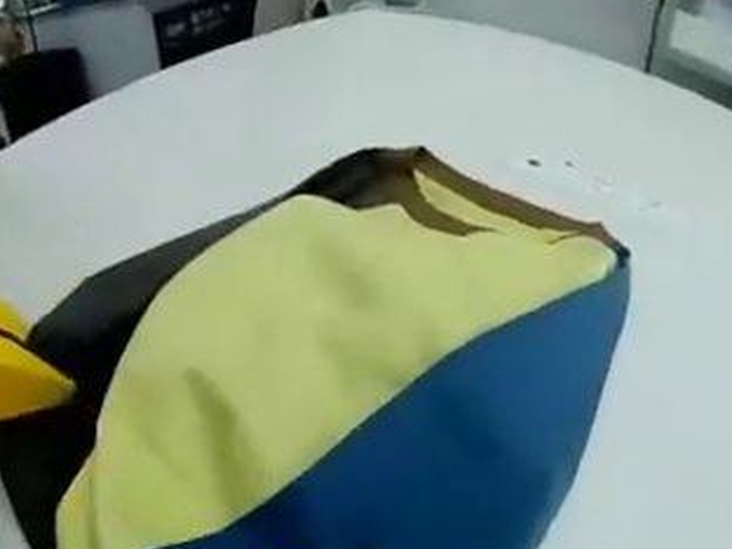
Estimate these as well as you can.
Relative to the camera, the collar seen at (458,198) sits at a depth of 310 mm.
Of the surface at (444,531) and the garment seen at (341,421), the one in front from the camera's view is the surface at (444,531).
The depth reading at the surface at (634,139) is 458 mm.
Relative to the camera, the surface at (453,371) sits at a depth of 144 mm.
